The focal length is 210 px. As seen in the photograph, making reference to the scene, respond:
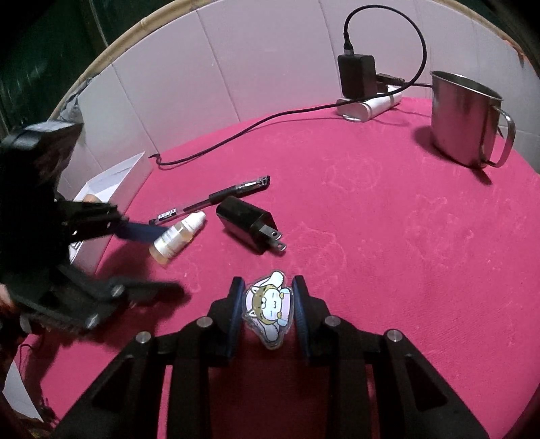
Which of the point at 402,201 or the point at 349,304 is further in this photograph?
the point at 402,201

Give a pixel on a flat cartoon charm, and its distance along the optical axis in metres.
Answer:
[268,309], 0.105 metres

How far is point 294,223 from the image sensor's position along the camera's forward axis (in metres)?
0.162

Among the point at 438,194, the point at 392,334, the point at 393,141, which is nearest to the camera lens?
the point at 392,334

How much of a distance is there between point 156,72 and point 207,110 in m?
0.133

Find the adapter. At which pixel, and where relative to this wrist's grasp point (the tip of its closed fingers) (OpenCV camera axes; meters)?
(248, 225), offset (-0.014, -0.038, 0.005)

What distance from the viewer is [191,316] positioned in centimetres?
13.3

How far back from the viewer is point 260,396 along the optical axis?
87 millimetres

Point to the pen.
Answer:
(216,199)

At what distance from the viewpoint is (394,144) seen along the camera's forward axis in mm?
190

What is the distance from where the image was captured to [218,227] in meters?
0.183

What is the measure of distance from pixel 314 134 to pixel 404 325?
0.777 ft

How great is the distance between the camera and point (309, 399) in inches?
3.15

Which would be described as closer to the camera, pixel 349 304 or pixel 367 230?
pixel 349 304

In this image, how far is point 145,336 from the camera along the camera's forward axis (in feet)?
0.211

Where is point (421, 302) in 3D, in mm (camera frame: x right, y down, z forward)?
(90, 44, 92)

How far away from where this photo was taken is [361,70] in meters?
0.185

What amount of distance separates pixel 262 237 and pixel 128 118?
415mm

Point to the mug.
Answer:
[462, 118]

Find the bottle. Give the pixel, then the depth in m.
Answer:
(177, 236), 0.166 m

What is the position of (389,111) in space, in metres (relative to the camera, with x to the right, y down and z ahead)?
(0.186, -0.178, 0.242)

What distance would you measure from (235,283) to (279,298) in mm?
26
